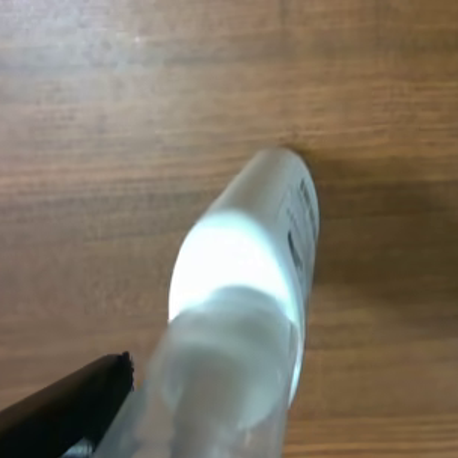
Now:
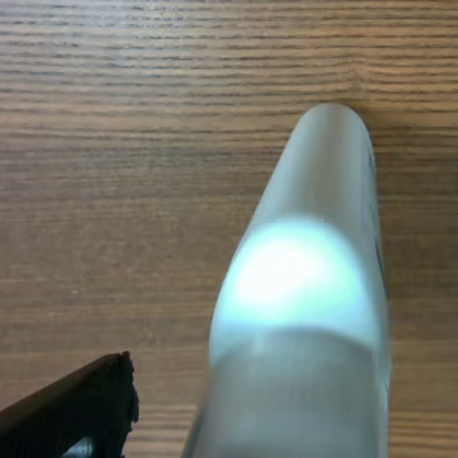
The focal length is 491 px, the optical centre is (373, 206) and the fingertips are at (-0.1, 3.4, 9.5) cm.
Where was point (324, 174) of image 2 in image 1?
[256, 187]
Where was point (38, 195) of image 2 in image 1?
[41, 242]
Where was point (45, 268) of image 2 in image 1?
[47, 306]
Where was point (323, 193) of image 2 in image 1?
[251, 198]
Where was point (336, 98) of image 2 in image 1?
[280, 144]
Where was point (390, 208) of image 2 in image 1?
[334, 231]
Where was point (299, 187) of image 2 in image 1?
[232, 196]
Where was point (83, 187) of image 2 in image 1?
[78, 233]
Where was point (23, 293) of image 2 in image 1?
[28, 329]
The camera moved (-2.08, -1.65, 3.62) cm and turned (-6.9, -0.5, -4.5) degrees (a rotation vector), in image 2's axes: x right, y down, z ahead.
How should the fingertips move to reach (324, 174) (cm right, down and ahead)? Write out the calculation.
Same point in image 1: (256, 187)
Lens distortion: small
With the camera's turn undone = (256, 187) rotated by (6.9, 0.5, 4.5) degrees = (263, 118)
Disparity in x = 263 − 324 = -61 px
Pixels from centre = 263 − 373 = -110 px
Depth = (focal length × move right − pixels from centre × move ahead) ÷ disparity = (491 × (-2.08) − (-110) × 3.62) ÷ (-61) = (-1021.28 − (-398.2)) ÷ (-61) = -623.08 ÷ (-61) = 10.2 cm
Right of the camera = (x − centre x) × depth ÷ focal length = (324 − 373) × 10.2 ÷ 491 = -1.0 cm
Down from the camera = (y − centre y) × depth ÷ focal length = (174 − 206) × 10.2 ÷ 491 = -0.7 cm
From the fingertips = (right, down, depth) − fingertips = (-1.0, -0.7, 10.2) − (-0.1, 3.4, 9.5) = (-0.9, -4.1, 0.7) cm
Between the fingers? no
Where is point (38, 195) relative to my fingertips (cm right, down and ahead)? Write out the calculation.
Same point in image 1: (41, 242)
Lens distortion: small
With the camera's turn undone = (41, 242) rotated by (6.9, 0.5, 4.5) degrees = (47, 157)
Disparity in y = 157 − 195 = -38 px
Pixels from centre = 157 − 206 = -49 px
Depth = (focal length × move down − pixels from centre × move ahead) ÷ disparity = (491 × (-1.65) − (-49) × 3.62) ÷ (-38) = (-810.15 − (-177.38)) ÷ (-38) = -632.77 ÷ (-38) = 16.7 cm
Right of the camera = (x − centre x) × depth ÷ focal length = (38 − 373) × 16.7 ÷ 491 = -11.4 cm
Down from the camera = (y − centre y) × depth ÷ focal length = (195 − 206) × 16.7 ÷ 491 = -0.4 cm
From the fingertips = (right, down, depth) − fingertips = (-11.4, -0.4, 16.7) − (-0.1, 3.4, 9.5) = (-11.3, -3.8, 7.2) cm
Between the fingers? no
